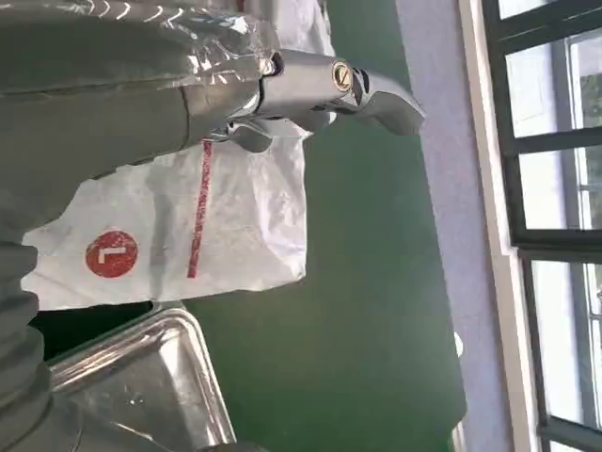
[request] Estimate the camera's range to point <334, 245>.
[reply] 0.45 meters.
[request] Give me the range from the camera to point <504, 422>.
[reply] 2.44 meters.
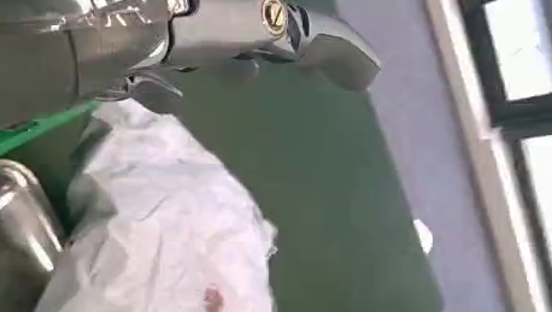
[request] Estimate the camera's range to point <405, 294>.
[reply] 0.63 meters.
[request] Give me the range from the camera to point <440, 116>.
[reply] 2.28 meters.
